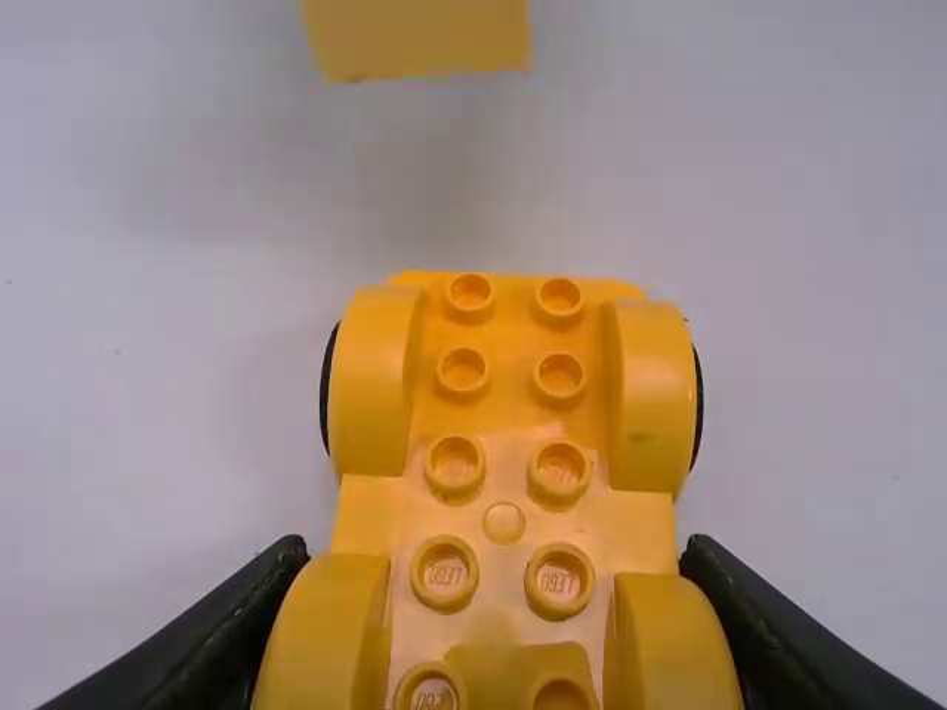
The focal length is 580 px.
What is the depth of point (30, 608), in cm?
9.8
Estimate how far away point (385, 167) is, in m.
0.153
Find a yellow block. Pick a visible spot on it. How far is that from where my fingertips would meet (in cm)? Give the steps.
Where the fingertips would meet: at (489, 570), depth ≈ 9.5 cm
Yellow block: at (363, 37), depth ≈ 8.9 cm
Ahead = object depth - fingertip depth = 8.9 - 9.5 = -0.6 cm
Right of the fingertips ≈ -2.0 cm
Down from the fingertips ≈ -8.5 cm
Distance = sqrt(ahead^2 + right^2 + down^2) = sqrt((-0.6)^2 + (-2.0)^2 + (-8.5)^2) = 8.8 cm
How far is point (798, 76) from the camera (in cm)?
17.7
